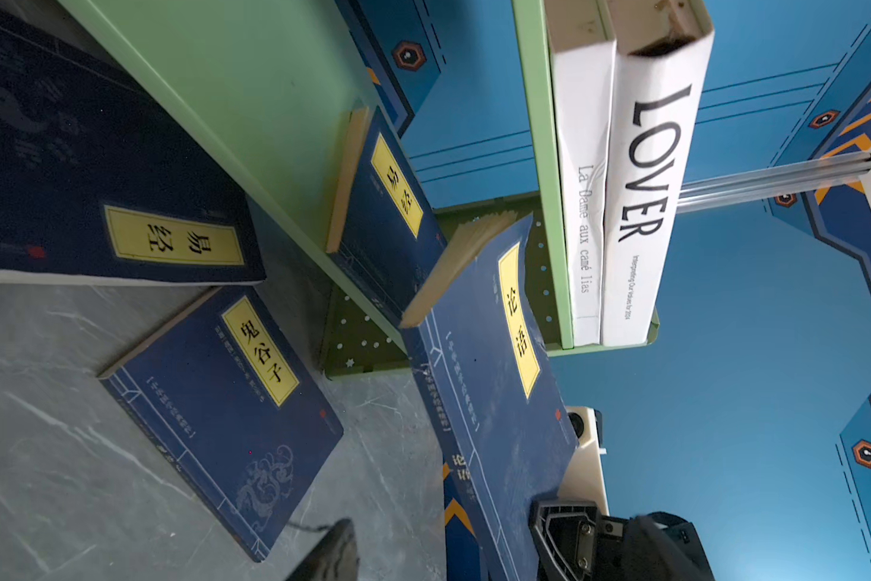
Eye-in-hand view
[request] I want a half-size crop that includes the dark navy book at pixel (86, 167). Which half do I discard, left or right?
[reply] right
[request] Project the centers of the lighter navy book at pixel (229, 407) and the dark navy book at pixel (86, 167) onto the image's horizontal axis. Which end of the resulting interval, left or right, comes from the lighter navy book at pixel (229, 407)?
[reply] right
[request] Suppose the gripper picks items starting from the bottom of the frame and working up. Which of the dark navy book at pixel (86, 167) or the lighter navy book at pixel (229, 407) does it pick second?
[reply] the dark navy book
